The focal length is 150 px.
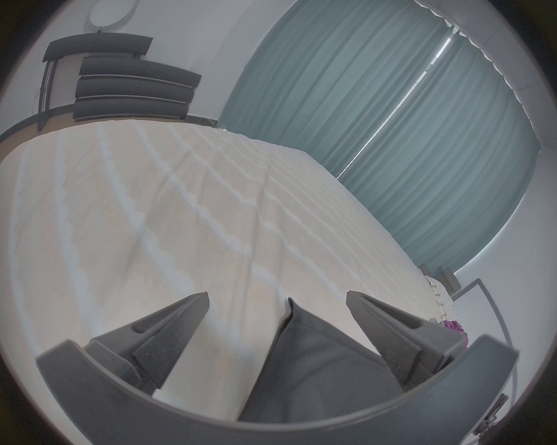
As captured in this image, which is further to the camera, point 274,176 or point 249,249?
point 274,176

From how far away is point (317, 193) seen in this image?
0.51 metres

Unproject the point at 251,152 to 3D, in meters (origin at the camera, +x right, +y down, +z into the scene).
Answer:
(-0.081, -0.209, 0.420)

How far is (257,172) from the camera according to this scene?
34.2 centimetres

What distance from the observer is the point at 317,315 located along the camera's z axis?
6.66 inches

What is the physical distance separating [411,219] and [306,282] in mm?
1486

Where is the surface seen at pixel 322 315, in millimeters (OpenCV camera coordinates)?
(57, 121, 173)

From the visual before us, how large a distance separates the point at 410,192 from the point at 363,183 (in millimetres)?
446

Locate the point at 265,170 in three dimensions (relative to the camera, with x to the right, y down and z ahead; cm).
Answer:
(-3.2, -13.4, 37.7)

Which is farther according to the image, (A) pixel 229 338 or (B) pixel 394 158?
(B) pixel 394 158

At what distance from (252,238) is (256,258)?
2.9 cm

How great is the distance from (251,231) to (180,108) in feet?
6.17

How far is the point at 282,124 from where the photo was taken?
1381 mm

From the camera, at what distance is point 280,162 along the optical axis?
510 millimetres

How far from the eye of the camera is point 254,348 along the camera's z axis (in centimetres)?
10.7

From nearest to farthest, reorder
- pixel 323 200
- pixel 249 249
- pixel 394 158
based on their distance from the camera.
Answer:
pixel 249 249, pixel 323 200, pixel 394 158

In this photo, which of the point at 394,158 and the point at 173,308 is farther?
the point at 394,158

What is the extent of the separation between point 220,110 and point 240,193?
2123 millimetres

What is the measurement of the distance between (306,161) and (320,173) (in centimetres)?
11.1

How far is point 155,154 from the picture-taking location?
192 mm

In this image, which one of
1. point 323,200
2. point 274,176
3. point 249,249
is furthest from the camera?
point 323,200

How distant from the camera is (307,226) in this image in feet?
0.99

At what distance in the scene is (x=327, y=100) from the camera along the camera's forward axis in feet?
3.65
